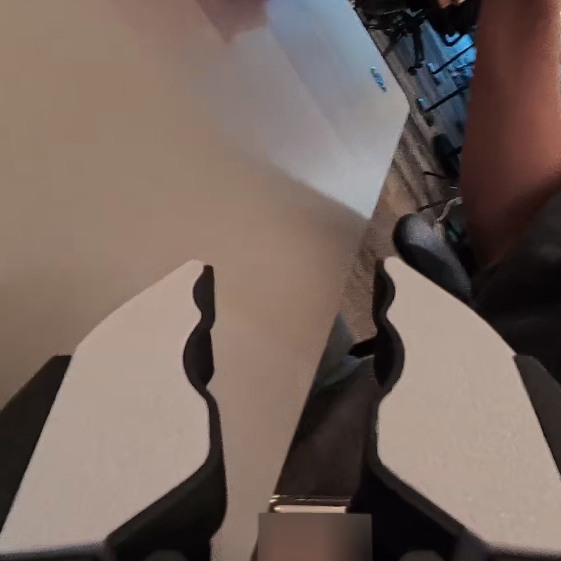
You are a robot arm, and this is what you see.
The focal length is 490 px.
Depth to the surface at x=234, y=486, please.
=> 7.8 inches.
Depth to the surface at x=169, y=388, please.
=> 3.3 inches.
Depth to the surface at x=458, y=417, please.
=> 3.0 inches.
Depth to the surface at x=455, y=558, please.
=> 2.4 inches.
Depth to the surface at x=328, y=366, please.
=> 15.6 inches.
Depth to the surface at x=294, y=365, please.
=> 10.2 inches.
